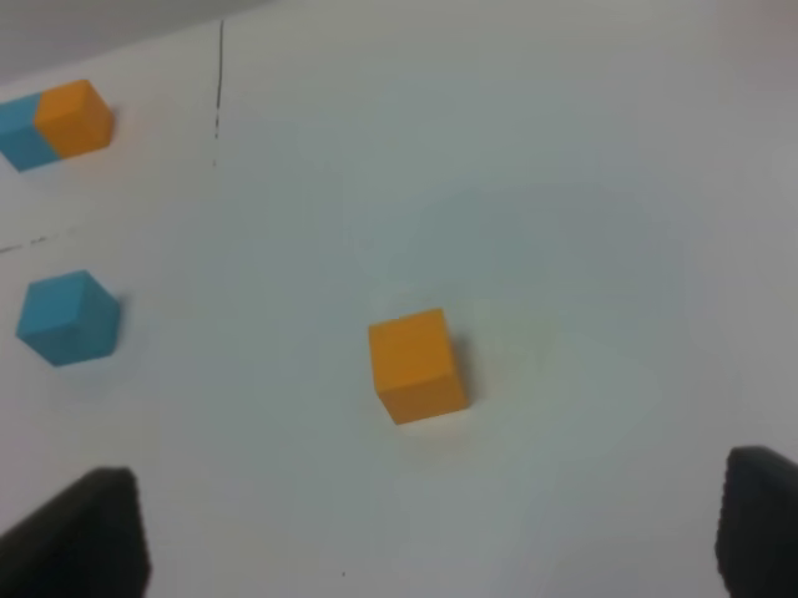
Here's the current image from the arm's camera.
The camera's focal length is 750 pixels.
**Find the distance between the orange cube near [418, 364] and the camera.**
32.3 centimeters or so.

